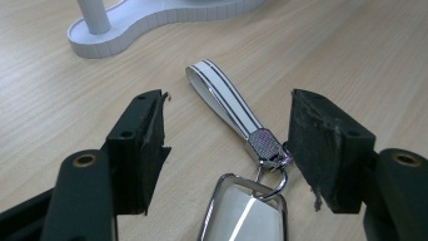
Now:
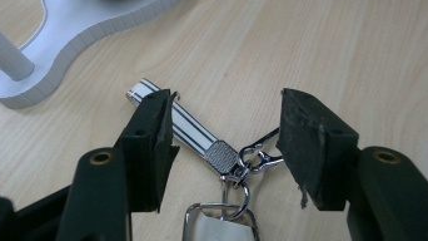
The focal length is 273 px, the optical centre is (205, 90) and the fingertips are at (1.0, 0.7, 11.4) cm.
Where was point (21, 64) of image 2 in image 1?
[103, 22]
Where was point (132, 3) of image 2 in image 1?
[209, 0]
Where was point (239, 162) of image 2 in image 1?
[281, 152]
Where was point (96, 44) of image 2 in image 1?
[167, 26]
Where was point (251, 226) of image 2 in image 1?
[281, 209]
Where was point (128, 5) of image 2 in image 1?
[205, 1]
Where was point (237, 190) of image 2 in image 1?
[274, 173]
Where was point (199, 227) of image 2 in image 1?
[228, 197]
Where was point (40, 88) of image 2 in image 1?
[110, 45]
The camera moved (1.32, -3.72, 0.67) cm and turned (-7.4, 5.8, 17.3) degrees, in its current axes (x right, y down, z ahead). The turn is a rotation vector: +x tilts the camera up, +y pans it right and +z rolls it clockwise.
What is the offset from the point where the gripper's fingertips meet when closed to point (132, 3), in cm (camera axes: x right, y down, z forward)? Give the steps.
Same point in image 1: (209, 0)
Lens distortion: small
With the camera's turn undone = (209, 0) rotated by (7.4, -5.8, -17.3) degrees = (147, -34)
Parallax in y = -34 - 3 = -37 px
Pixels from centre = -34 - 90 = -124 px
Depth = (focal length · move down - pixels from centre · move ahead) / parallax = (273 · (-3.72) - (-124) · 0.67) / (-37) = (-1015.56 - (-83.08)) / (-37) = -932.48 / (-37) = 25.2 cm
Right of the camera = (x - centre x) · depth / focal length = (132 - 205) · 25.2 / 273 = -6.7 cm
Down from the camera = (y - centre y) · depth / focal length = (3 - 90) · 25.2 / 273 = -8.0 cm
Offset = (right, down, depth) - fingertips = (-6.7, -8.0, 25.2) - (1.0, 0.7, 11.4) = (-7.7, -8.7, 13.8) cm
Would closing now pinch that exact spot? no
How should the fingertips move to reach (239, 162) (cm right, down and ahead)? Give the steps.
Same point in image 1: (281, 152)
Lens distortion: small
With the camera's turn undone = (281, 152) rotated by (7.4, -5.8, -17.3) degrees = (260, 95)
Parallax in y = 95 - 162 = -67 px
Pixels from centre = 95 - 90 = 5 px
Depth = (focal length · move down - pixels from centre · move ahead) / parallax = (273 · (-3.72) - 5 · 0.67) / (-67) = (-1015.56 - 3.35) / (-67) = -1018.91 / (-67) = 15.2 cm
Right of the camera = (x - centre x) · depth / focal length = (239 - 205) · 15.2 / 273 = 1.9 cm
Down from the camera = (y - centre y) · depth / focal length = (162 - 90) · 15.2 / 273 = 4.0 cm
Offset = (right, down, depth) - fingertips = (1.9, 4.0, 15.2) - (1.0, 0.7, 11.4) = (0.9, 3.3, 3.8) cm
Would closing now pinch that exact spot? no
